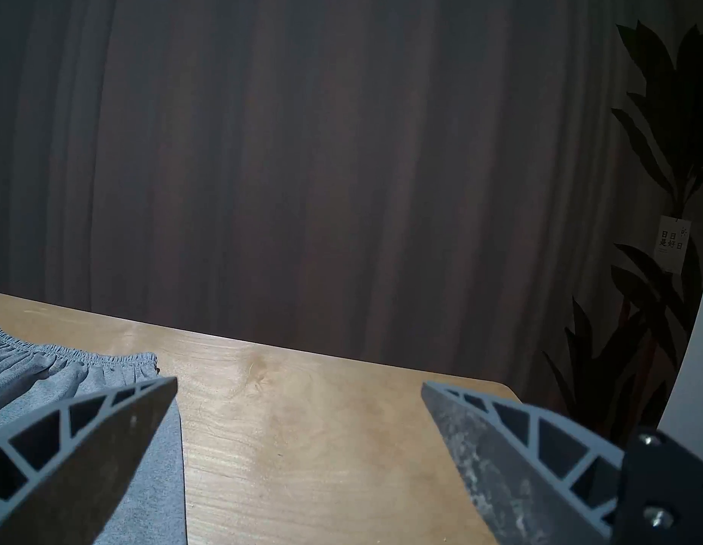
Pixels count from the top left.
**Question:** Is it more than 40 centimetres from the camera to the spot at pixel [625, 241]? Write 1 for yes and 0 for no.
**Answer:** 1

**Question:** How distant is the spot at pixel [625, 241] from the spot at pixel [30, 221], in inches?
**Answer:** The distance is about 76.3 inches.

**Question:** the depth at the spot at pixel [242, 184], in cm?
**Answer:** That's 109.9 centimetres.

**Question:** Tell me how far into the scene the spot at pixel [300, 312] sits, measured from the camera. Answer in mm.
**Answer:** Estimated at 1170 millimetres.

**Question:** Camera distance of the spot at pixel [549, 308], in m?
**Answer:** Looks like 1.121 metres.

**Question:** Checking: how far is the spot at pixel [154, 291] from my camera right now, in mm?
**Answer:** Approximately 1148 millimetres.

